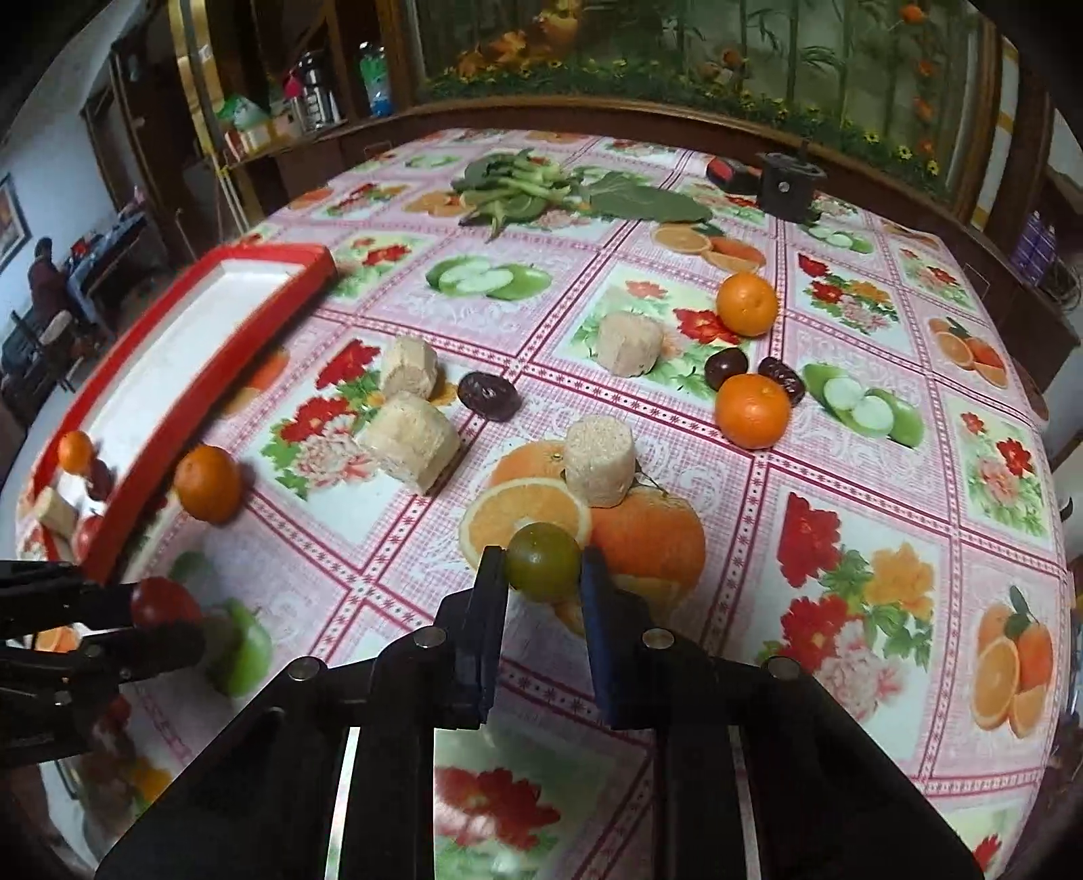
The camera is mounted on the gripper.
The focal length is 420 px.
Which thirds line would the tray at (x=193, y=349) have to cross the centre of the frame to reach: left or right? -> right
Dragging the tray at (x=193, y=349) to the right in the image: toward the centre or away from the centre? -> toward the centre
